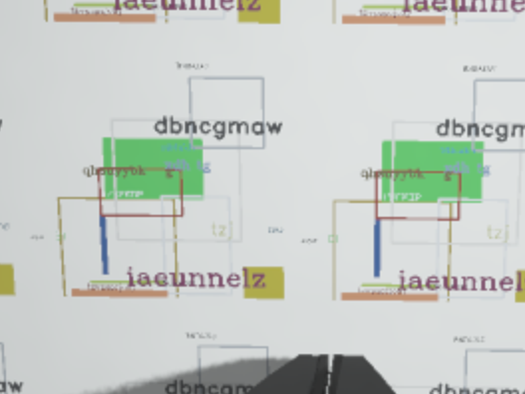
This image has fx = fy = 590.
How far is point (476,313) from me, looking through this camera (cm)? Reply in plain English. Roughly 13.8 cm.
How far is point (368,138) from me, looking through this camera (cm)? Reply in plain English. Roughly 13.3 cm.
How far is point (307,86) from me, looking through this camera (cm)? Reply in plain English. Roughly 13.3 cm.
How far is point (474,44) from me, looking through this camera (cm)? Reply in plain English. Roughly 12.4 cm.
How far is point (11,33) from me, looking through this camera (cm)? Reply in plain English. Roughly 14.4 cm.
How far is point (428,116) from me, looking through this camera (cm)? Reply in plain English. Roughly 12.9 cm.
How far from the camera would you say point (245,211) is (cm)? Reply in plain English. Roughly 14.3 cm from the viewpoint.
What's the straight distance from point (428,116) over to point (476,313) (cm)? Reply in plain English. ~4.9 cm
